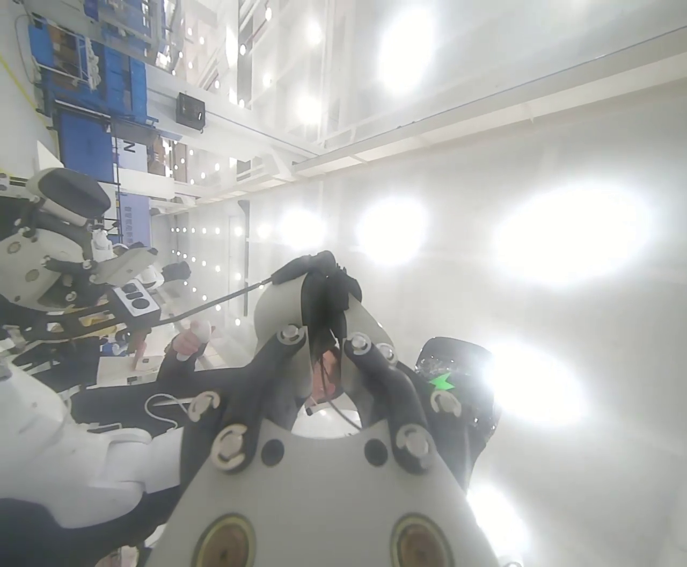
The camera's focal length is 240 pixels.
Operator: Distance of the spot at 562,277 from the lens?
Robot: 183.1 cm
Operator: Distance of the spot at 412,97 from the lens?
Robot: 260.5 cm
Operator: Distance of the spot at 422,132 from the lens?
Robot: 213.9 cm
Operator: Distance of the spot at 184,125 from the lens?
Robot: 298.6 cm
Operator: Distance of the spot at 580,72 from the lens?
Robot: 139.2 cm
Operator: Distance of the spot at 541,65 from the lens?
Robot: 161.1 cm
